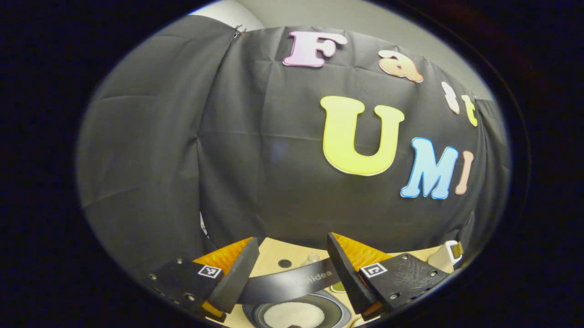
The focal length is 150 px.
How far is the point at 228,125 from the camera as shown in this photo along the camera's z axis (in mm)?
566

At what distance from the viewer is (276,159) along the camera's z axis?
598 mm

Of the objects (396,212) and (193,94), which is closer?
(193,94)

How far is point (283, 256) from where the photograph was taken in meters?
0.56

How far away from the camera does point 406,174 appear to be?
49.7 centimetres

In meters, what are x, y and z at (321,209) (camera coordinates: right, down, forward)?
(0.127, 0.197, 0.601)

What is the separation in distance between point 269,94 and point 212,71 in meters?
0.38

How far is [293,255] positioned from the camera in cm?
57.0

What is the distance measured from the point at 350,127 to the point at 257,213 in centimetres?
61.2

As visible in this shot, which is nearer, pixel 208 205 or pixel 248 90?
pixel 248 90

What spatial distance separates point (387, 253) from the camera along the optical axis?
1.898 ft

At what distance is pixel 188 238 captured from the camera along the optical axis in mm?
522

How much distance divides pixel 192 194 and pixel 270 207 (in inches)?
15.32

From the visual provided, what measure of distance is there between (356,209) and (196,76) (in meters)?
1.02

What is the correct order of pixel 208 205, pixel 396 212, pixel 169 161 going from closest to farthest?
pixel 169 161 < pixel 396 212 < pixel 208 205

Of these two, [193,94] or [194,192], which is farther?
[194,192]

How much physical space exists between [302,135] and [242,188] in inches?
14.90

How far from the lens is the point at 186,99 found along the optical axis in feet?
1.45

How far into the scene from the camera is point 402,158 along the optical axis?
0.49 m

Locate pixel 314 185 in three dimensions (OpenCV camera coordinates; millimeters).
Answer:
(88, 76, 587)

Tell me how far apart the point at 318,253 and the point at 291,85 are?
2.908 ft

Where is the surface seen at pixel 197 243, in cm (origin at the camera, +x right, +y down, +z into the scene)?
(-52.0, 46.0, 56.8)

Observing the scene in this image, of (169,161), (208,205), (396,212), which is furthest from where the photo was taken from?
(208,205)
